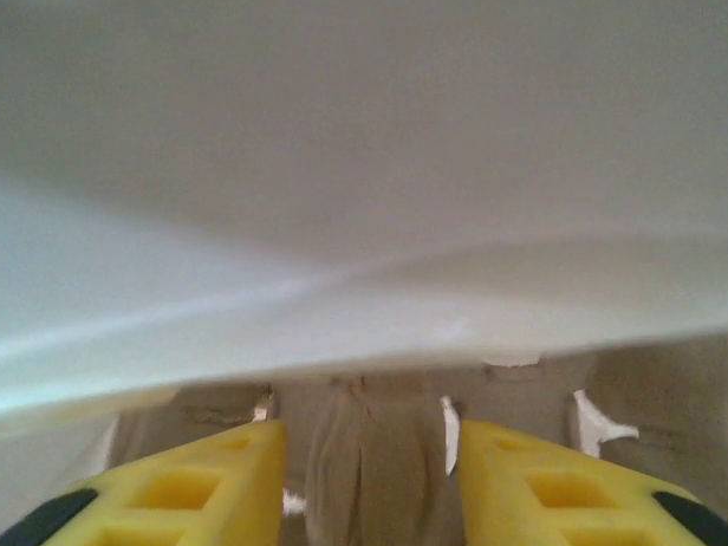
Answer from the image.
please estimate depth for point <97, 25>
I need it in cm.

Roughly 30.8 cm from the viewpoint.

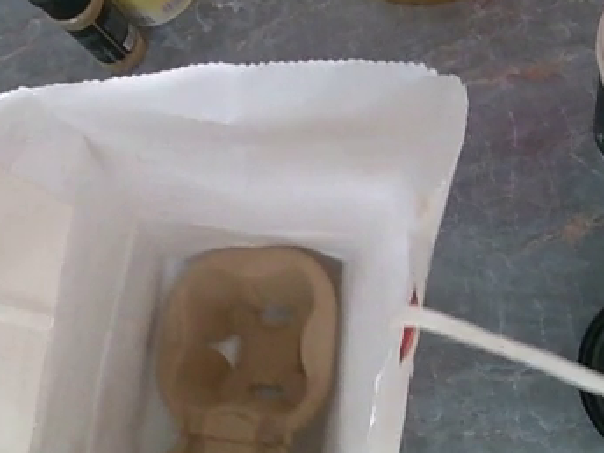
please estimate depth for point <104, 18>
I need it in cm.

Roughly 45.9 cm from the viewpoint.

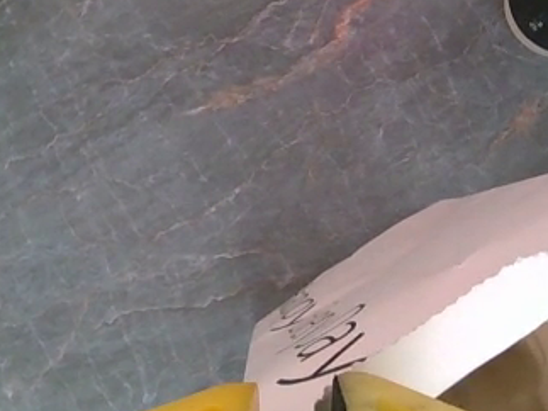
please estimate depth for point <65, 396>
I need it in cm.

Roughly 34.6 cm from the viewpoint.

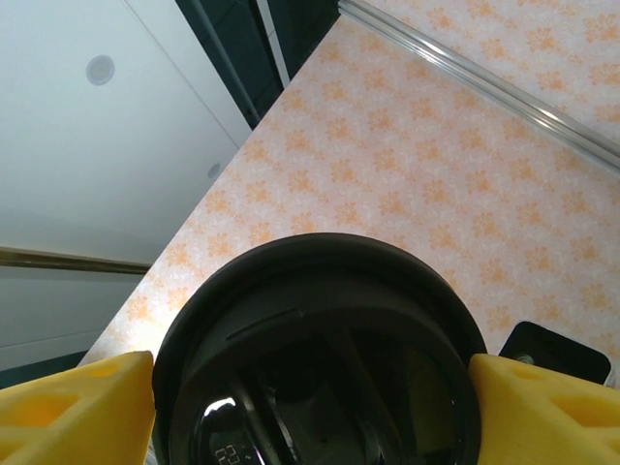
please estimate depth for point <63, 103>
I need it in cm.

Roughly 131.9 cm from the viewpoint.

